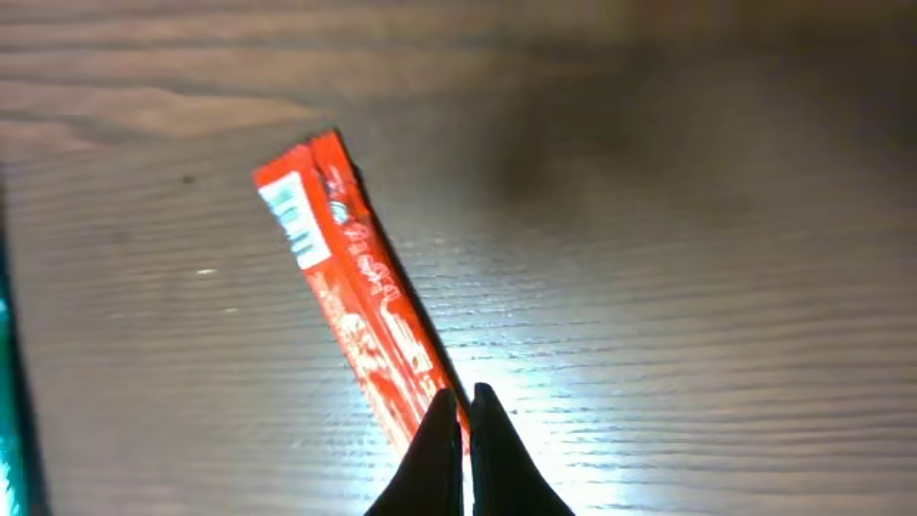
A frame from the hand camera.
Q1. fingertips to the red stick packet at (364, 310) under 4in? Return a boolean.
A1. true

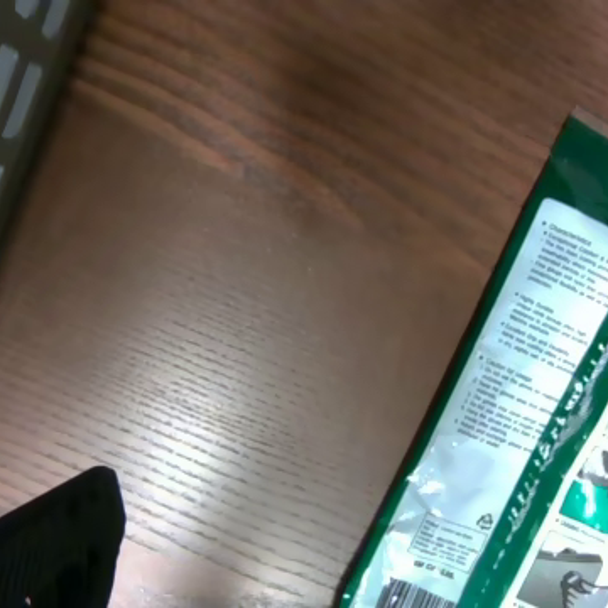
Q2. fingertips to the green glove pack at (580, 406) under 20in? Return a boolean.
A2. true

